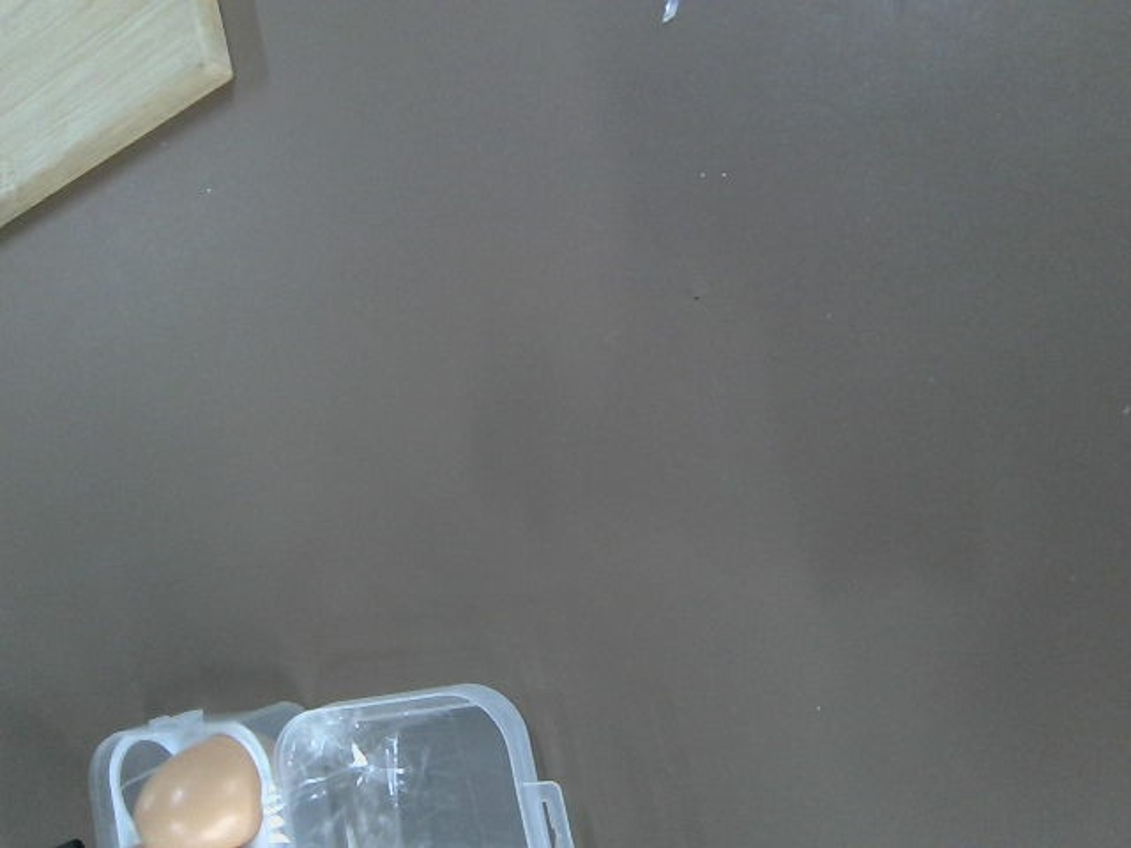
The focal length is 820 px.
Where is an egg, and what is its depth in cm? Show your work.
Pixel: (198, 802)
Opposite edges: (142, 791), (260, 791)
Size in the image = 260 − 142 = 118 px
Physical size ≈ 4.3 cm
Depth = focal length × physical size / size in the image = 820 × 4.3 / 118 = 29.9 cm
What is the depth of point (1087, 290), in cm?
23.0
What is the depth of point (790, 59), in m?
0.266
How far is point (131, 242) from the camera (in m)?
0.396
